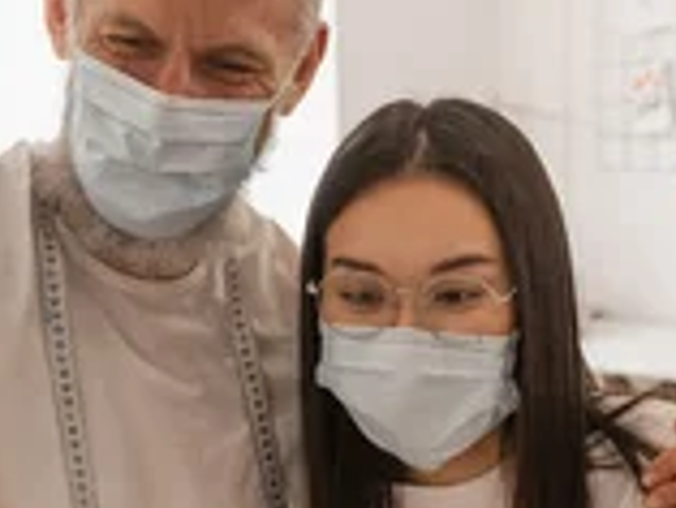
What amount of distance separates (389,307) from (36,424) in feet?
0.86

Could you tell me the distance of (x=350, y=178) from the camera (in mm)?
1373

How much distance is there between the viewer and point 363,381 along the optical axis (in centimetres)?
133

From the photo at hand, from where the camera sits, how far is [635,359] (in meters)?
4.58

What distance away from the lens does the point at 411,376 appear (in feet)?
4.37

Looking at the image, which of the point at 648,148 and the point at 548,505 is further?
the point at 648,148

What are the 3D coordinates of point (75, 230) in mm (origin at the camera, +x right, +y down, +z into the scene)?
(-182, -17, 1319)

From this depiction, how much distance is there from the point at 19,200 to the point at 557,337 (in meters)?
0.40

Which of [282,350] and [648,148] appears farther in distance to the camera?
[648,148]

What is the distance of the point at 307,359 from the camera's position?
4.49 feet

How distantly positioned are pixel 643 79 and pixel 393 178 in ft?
12.7

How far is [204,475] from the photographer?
1322 millimetres

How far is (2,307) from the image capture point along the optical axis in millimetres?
1269

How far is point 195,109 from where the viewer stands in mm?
1236

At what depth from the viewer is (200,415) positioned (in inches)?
52.4

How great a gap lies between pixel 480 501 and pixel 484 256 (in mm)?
202

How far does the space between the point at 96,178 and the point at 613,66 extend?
13.3 ft

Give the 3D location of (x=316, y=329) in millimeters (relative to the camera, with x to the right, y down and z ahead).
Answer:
(-15, 56, 1365)

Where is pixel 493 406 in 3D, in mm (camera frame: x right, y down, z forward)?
(117, 115, 1367)

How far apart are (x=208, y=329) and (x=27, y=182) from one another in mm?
165
